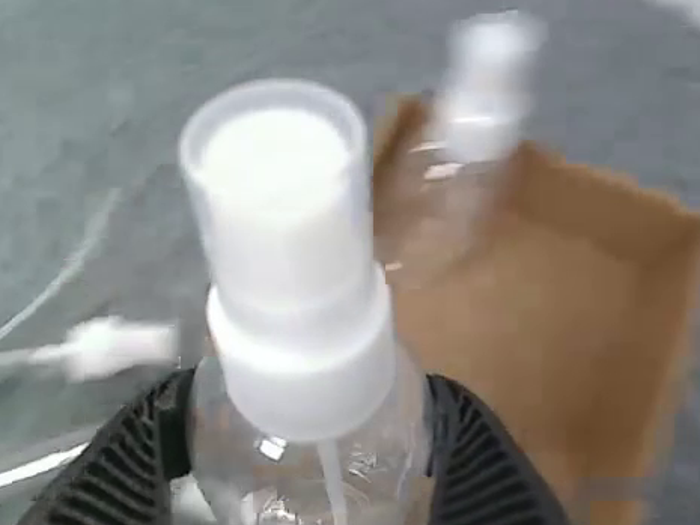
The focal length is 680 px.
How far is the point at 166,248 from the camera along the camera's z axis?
14.00 inches

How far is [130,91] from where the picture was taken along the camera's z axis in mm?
392

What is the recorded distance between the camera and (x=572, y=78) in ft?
1.474

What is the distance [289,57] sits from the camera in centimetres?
41.3

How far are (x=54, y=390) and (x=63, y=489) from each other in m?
0.244

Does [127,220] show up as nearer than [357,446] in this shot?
No

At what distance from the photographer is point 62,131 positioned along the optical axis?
14.85 inches

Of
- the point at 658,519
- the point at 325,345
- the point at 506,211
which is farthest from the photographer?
the point at 506,211

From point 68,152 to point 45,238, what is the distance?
0.052 m

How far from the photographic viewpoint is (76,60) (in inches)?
15.51

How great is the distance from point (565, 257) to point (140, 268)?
9.27 inches

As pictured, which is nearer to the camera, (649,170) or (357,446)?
(357,446)

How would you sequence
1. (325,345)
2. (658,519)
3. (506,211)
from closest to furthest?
1. (325,345)
2. (658,519)
3. (506,211)

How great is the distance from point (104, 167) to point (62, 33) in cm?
9.2

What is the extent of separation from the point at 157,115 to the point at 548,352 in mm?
255

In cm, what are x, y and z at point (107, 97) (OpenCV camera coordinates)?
(-13.8, -9.4, 38.9)

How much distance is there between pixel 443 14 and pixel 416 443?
38.5 cm

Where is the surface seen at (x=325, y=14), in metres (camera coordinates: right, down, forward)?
(-0.015, -0.155, 0.430)

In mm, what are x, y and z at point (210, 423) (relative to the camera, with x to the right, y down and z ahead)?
(-24, 28, 115)

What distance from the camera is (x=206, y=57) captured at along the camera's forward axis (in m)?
0.405

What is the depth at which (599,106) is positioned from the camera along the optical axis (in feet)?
1.442

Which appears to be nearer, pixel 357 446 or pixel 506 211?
pixel 357 446

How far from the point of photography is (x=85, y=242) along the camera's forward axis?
1.158 feet
